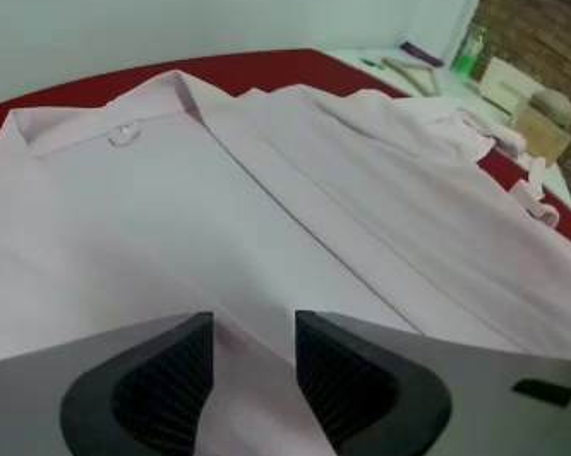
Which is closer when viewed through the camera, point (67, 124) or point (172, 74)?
point (67, 124)

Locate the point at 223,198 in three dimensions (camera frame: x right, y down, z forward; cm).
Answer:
(-4.0, -1.9, 16.6)

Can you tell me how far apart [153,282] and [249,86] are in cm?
26.9

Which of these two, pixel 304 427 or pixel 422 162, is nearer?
pixel 304 427

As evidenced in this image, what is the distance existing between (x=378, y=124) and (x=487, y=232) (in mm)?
158

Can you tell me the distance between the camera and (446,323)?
14.2 cm

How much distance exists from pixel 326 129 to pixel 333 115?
34 mm

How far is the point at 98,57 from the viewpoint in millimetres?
224

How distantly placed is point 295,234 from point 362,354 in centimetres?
9.7

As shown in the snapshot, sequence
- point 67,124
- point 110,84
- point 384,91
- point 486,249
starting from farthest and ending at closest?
1. point 384,91
2. point 110,84
3. point 486,249
4. point 67,124

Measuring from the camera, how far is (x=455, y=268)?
0.560ft

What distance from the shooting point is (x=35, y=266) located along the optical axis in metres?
0.095

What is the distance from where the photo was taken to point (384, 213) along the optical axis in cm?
19.1

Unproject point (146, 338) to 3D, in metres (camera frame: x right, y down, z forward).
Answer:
(-0.044, 0.037, 0.076)

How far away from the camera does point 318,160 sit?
0.690 ft

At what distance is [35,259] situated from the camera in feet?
0.318

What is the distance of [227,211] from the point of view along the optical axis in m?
0.160

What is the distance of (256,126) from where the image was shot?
0.213 meters

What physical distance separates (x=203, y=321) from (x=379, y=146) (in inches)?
9.04

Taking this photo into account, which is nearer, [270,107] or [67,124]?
[67,124]

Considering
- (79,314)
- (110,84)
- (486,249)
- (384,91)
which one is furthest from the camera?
(384,91)

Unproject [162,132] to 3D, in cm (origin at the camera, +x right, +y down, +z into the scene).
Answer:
(-10.2, -7.8, 19.0)

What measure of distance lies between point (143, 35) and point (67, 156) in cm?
22.4
